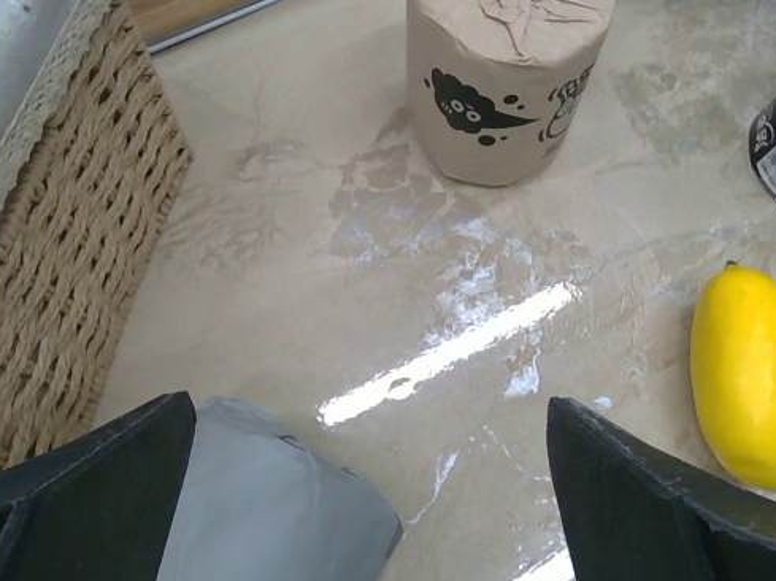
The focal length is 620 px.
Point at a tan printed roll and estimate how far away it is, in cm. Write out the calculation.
Pixel: (510, 2)
Edges: (408, 54), (597, 54)
Size in pixels = 597 - 408 = 189 px
True size ≈ 10.0 cm
Distance from the camera = focal length · true size / size in pixels = 620 · 10.0 / 189 = 32.8 cm
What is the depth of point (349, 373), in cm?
35.6
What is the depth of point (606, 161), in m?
0.411
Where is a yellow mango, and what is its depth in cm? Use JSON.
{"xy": [752, 348], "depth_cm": 31.8}
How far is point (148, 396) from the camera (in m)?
0.345
